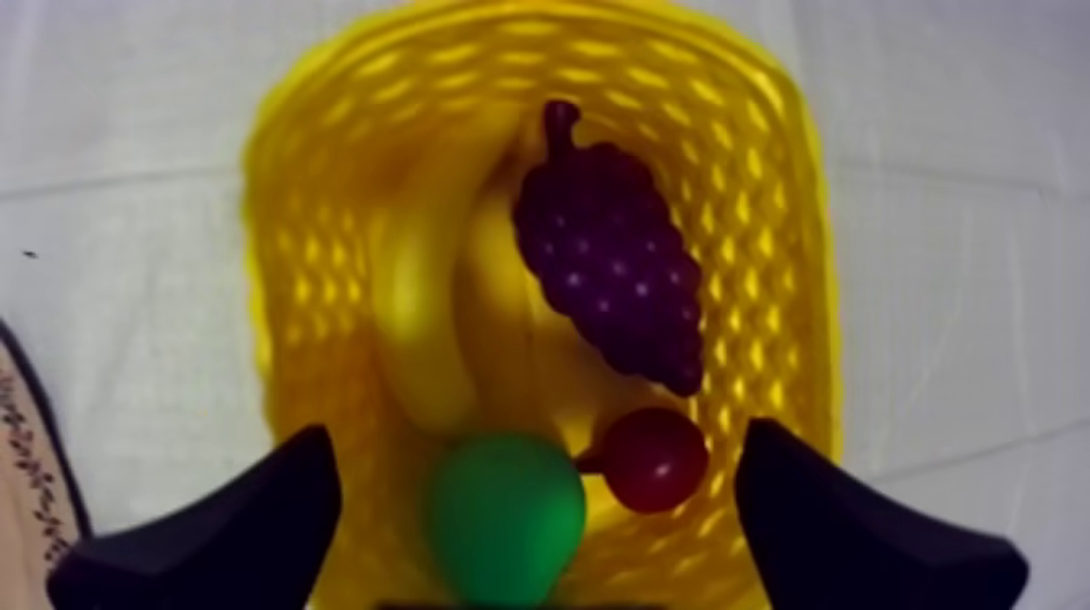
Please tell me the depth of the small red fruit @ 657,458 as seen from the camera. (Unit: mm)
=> 244 millimetres.
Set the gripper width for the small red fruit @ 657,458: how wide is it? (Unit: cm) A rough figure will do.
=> 4 centimetres.
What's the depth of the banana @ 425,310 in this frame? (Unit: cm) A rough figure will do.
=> 23 centimetres.
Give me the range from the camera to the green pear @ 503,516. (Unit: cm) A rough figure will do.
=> 21 centimetres.
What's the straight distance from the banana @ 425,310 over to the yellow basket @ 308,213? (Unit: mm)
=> 63 millimetres.
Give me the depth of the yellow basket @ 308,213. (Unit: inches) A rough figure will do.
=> 7 inches.
